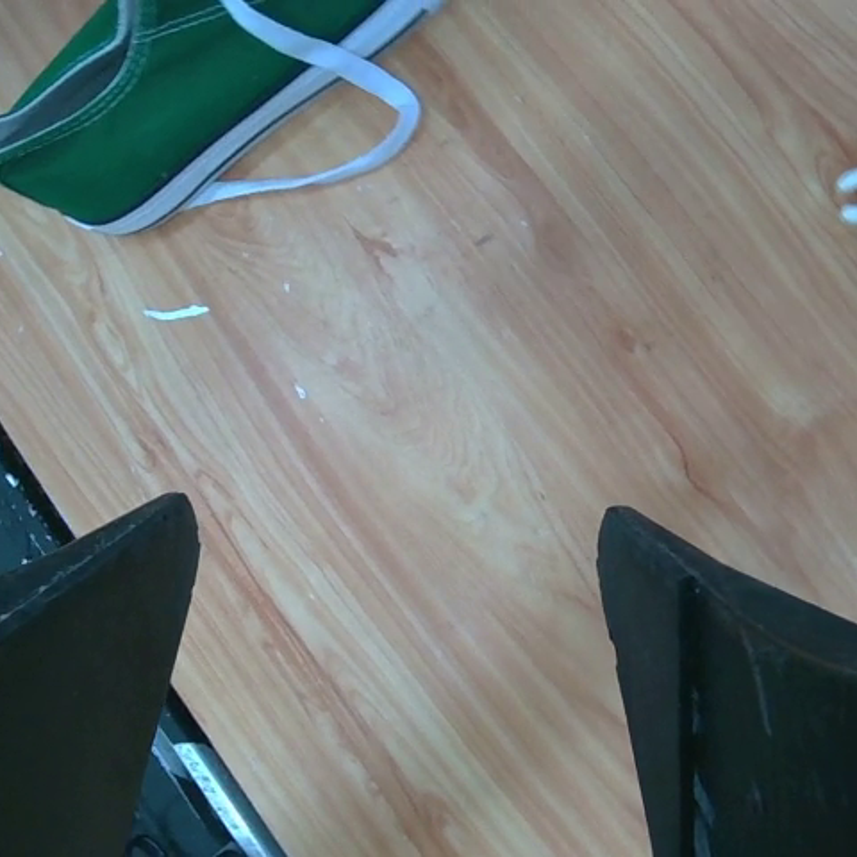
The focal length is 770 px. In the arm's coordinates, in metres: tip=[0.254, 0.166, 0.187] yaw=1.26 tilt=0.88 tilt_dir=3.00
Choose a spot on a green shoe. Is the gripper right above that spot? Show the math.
Green shoe: at (183, 75)
Where the gripper would land: (499, 459)
Offset right in the picture: about -0.119 m
Offset up in the picture: about 0.153 m
Picture right, in the arm's axes = (cos(yaw), sin(yaw)) = (cos(1.26), sin(1.26)) = (0.306, 0.952)
Picture up, in the arm's axes = (-sin(yaw), cos(yaw)) = (-0.952, 0.306)
Move = offset right * picture right + offset up * picture up = -0.119 * (0.306, 0.952) + 0.153 * (-0.952, 0.306) = (-0.182, -0.066) m
Goal = tip + move = (0.254, 0.166) + (-0.182, -0.066) = (0.072, 0.100) m
Length of the move = sqrt((-0.182)^2 + (-0.066)^2) = 0.194 m
Lined up (within 0.02 m)? 0.194 >= 0.02, so no
